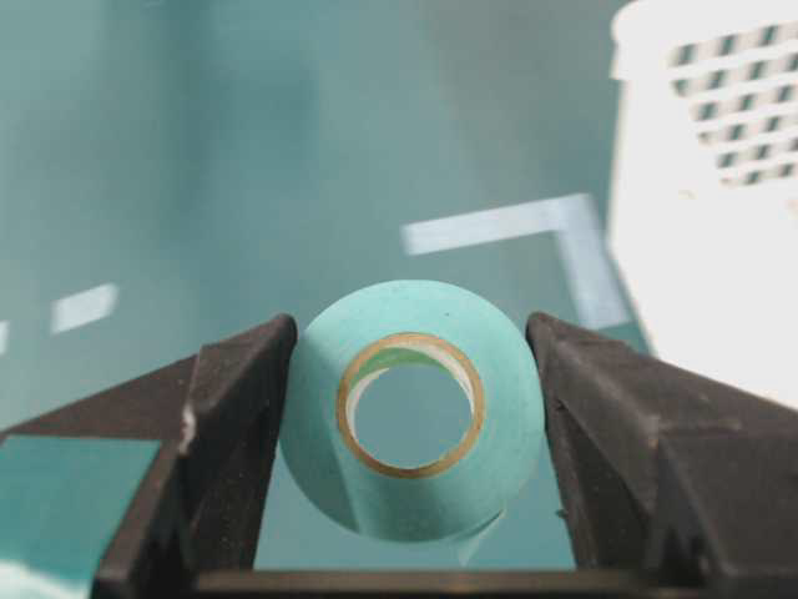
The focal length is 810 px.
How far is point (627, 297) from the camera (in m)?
0.354
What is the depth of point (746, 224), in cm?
36.1
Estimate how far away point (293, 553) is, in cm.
31.3
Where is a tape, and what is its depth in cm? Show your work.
Pixel: (394, 323)
Edge pixels: (412, 281), (412, 540)
Apparent size = 540 − 281 = 259 px
Actual size ≈ 5.2 cm
Distance from the camera = focal length × actual size ÷ apparent size = 810 × 5.2 ÷ 259 = 16.3 cm
